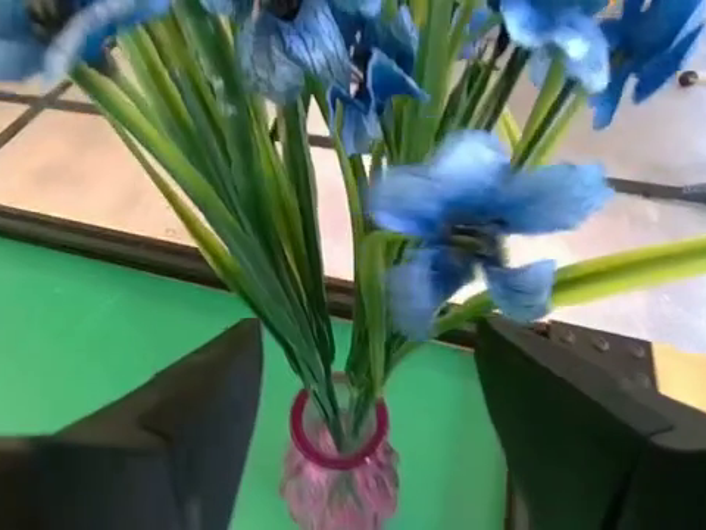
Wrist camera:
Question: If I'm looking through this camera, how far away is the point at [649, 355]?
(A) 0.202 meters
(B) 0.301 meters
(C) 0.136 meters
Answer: B

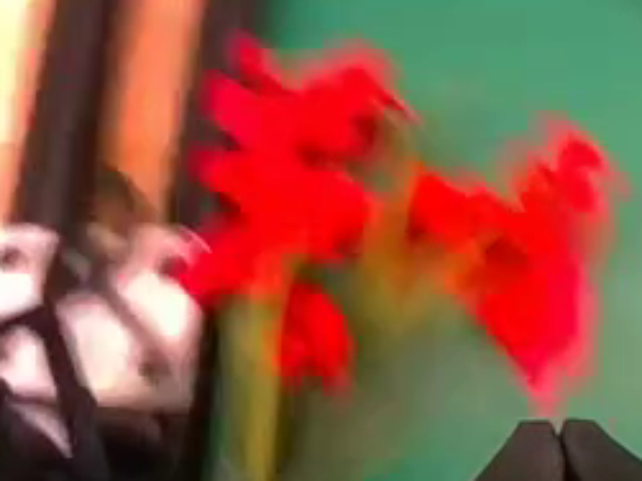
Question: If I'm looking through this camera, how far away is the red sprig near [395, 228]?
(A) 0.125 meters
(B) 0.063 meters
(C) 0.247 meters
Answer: C

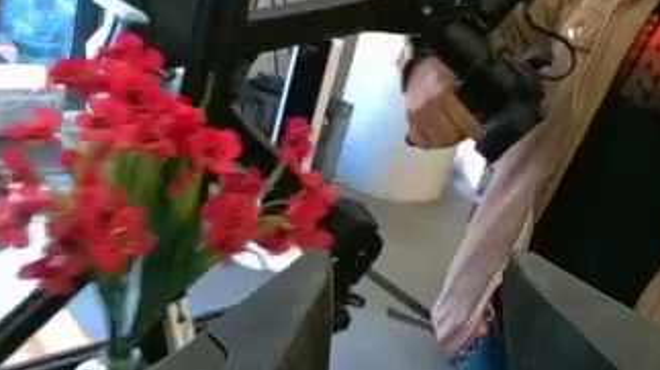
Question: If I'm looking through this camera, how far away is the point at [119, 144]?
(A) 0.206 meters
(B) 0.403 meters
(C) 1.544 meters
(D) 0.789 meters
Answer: B

